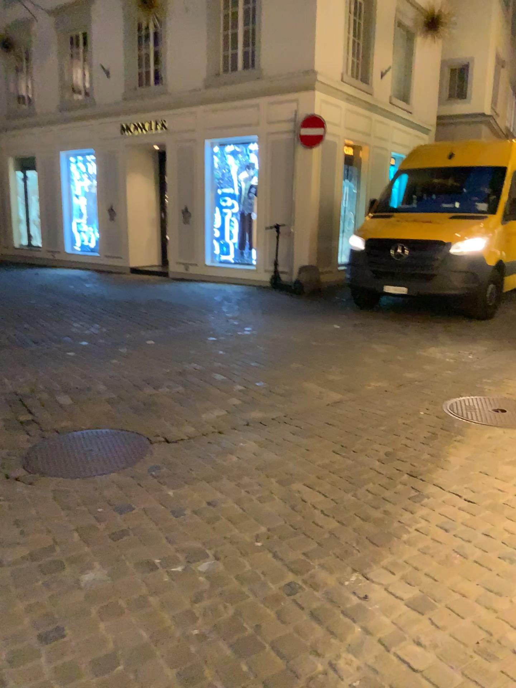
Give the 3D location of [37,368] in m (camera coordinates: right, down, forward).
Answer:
(-1.90, 0.28, 4.94)

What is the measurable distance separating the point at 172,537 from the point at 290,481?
76 cm

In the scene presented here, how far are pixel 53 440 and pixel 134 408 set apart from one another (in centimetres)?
68

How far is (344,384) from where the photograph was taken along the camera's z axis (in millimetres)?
4691

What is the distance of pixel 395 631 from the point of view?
1849 mm

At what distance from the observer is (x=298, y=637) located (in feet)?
5.99

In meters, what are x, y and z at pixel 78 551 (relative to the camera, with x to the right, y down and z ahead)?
(-0.73, 0.88, 2.33)

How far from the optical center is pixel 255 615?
76.0 inches

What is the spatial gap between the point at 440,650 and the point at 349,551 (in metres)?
0.59

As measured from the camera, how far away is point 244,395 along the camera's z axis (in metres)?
4.39

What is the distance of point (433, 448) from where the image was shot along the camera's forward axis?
11.0ft

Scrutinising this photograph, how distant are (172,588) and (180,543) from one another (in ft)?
1.02

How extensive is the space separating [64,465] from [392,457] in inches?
73.0

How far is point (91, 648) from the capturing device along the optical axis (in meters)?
1.78

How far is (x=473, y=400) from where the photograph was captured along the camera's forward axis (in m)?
4.27

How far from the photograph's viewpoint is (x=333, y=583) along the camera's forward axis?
2102 millimetres

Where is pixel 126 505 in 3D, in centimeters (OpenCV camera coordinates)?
(-62, 81, 272)

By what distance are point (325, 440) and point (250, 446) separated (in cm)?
47
